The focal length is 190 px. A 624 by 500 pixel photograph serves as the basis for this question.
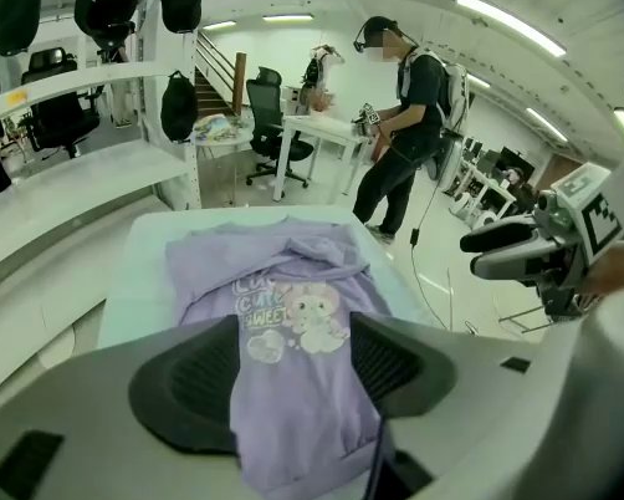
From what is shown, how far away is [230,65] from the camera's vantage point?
8.304ft

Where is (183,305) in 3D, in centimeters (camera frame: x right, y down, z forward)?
(-20.3, 9.5, 25.7)

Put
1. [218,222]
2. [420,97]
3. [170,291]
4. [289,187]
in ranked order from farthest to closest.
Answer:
1. [289,187]
2. [420,97]
3. [218,222]
4. [170,291]

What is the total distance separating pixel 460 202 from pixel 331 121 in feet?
8.322

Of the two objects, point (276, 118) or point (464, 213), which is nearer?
point (276, 118)

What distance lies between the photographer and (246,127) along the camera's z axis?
90.8 centimetres

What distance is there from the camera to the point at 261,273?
34.7cm

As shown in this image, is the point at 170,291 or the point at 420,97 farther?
the point at 420,97

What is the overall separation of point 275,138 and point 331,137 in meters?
0.615

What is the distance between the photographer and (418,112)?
814 mm

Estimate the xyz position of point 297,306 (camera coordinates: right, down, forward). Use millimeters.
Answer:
(-24, 100, 327)

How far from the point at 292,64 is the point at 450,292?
4.791 metres

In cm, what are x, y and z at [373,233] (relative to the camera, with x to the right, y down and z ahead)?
(55.7, -14.4, 165.8)

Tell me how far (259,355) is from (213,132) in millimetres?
1025

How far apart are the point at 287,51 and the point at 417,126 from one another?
4046 mm

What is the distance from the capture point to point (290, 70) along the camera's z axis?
2919 millimetres

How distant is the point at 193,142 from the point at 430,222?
8.650 feet

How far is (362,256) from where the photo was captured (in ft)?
1.383

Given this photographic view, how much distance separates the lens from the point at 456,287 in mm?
1516

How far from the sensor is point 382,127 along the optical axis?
950mm

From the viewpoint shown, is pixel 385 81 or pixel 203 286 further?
pixel 385 81

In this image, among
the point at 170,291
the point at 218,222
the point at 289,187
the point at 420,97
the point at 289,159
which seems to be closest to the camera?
the point at 170,291

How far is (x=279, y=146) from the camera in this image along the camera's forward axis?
151.5 centimetres
